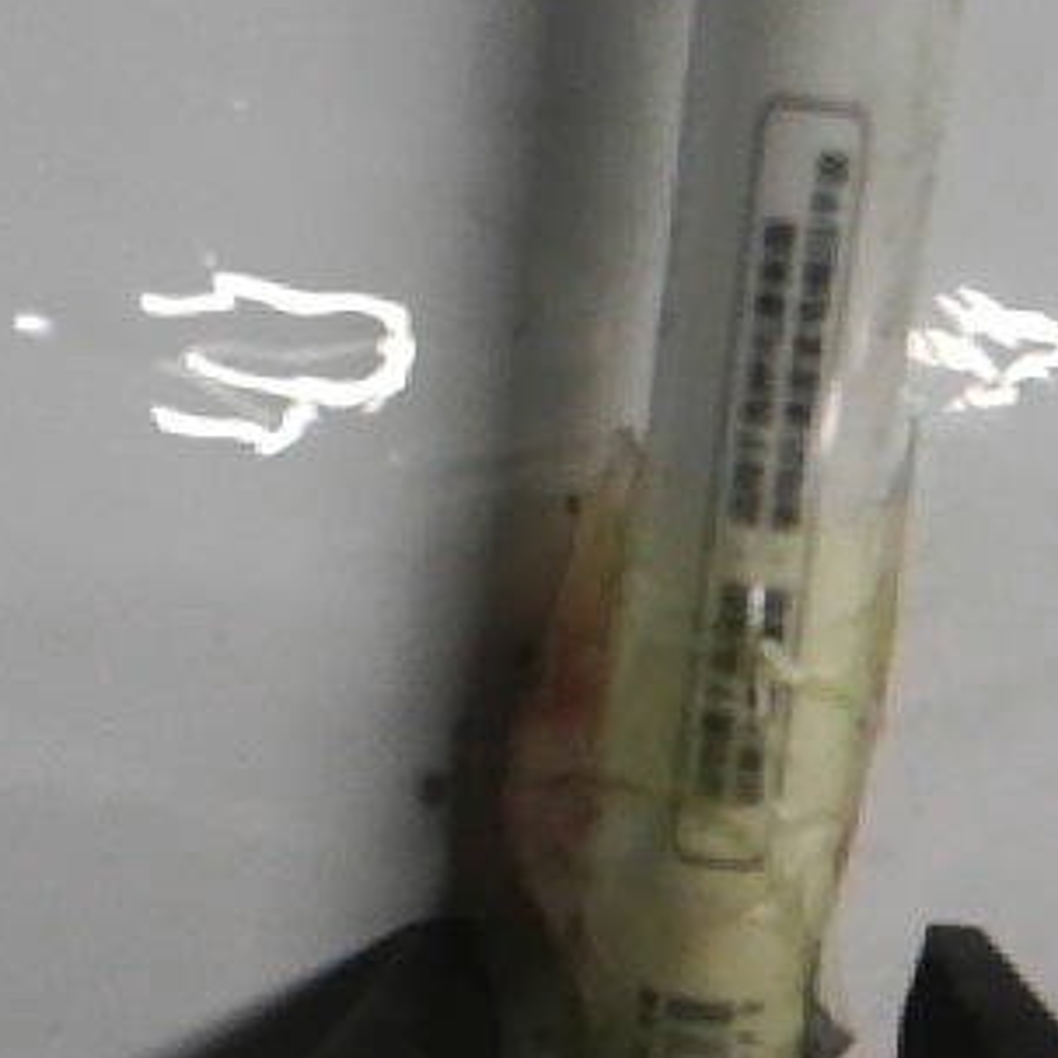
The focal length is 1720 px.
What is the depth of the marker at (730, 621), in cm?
9.9
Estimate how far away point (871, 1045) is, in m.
0.095
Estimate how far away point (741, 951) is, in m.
0.094
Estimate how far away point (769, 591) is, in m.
0.091
